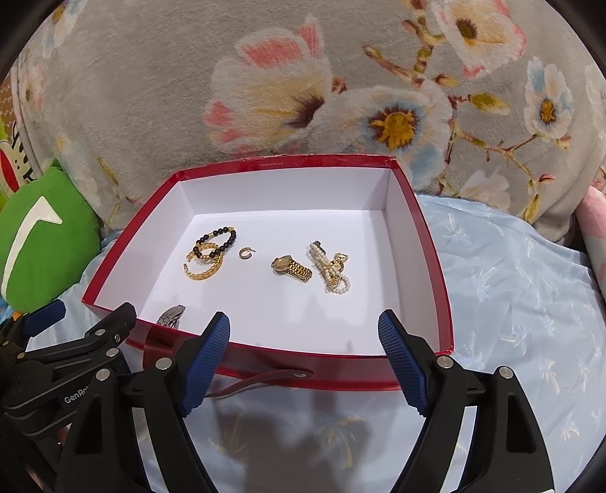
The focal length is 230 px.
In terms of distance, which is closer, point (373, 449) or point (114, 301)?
point (373, 449)

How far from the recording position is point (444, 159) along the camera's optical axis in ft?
0.98

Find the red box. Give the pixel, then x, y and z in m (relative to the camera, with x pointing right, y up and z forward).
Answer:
(424, 243), at (0.100, 0.010, 0.177)

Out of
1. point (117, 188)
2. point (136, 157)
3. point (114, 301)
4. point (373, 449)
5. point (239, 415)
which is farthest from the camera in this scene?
point (117, 188)

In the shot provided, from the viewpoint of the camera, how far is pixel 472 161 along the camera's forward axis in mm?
286

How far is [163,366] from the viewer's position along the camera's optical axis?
0.06m

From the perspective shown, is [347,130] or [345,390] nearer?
[345,390]

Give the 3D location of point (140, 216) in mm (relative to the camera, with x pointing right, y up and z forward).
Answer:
(-215, 50, 251)

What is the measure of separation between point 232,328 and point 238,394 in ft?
0.24

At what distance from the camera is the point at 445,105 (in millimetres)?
227

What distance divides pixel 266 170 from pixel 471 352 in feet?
1.11

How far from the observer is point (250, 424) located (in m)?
0.16

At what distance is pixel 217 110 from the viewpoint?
0.837ft

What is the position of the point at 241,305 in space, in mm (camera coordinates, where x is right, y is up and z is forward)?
(-70, -56, 249)

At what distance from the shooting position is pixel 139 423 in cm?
14.3

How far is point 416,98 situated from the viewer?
22.7 centimetres

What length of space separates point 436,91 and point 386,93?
0.232 feet
